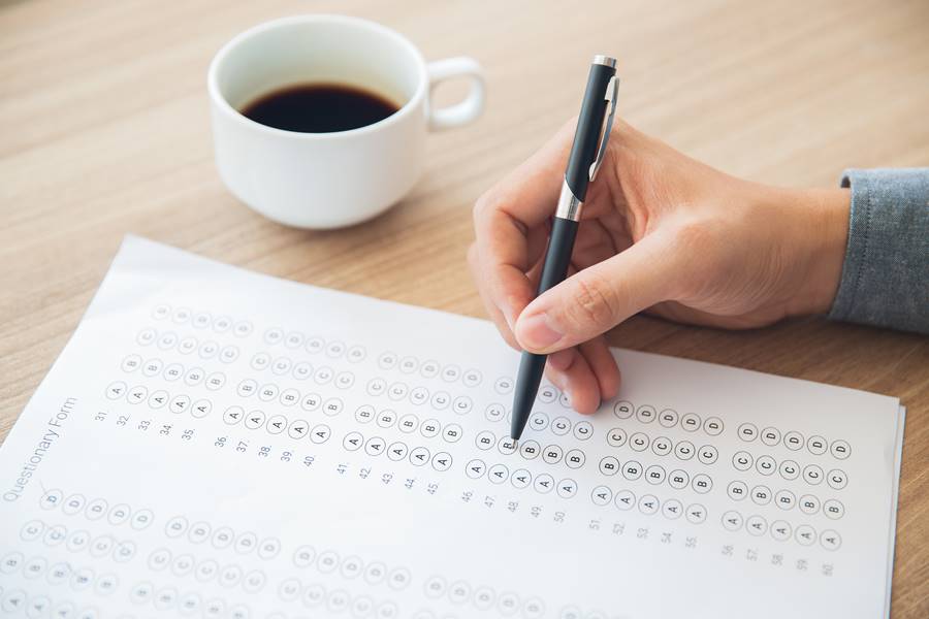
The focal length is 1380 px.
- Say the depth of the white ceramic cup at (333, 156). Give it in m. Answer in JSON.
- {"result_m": 0.512}
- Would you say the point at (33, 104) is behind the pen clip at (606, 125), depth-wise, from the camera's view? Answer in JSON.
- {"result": true}
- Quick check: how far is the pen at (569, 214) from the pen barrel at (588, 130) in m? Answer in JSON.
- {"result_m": 0.029}
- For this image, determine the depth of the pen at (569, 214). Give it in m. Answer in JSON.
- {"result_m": 0.478}
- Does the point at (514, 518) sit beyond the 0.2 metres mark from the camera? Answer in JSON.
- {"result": true}
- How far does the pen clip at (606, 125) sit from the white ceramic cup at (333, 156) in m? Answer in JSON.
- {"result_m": 0.103}
